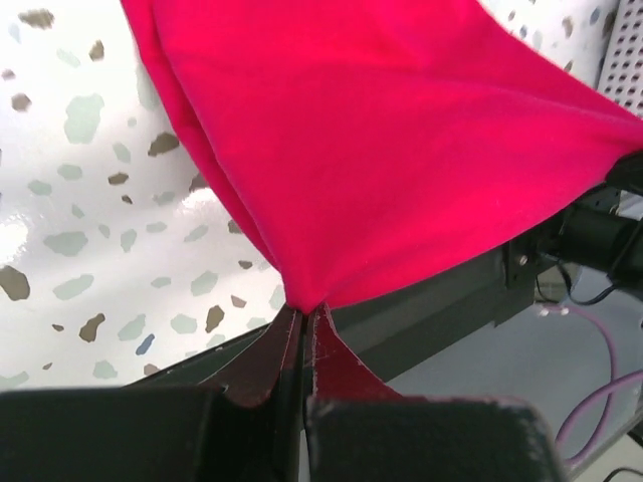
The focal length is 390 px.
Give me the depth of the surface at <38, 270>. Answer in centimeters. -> 21.2 centimeters
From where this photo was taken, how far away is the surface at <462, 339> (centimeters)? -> 41.3 centimeters
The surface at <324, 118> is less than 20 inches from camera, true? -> yes
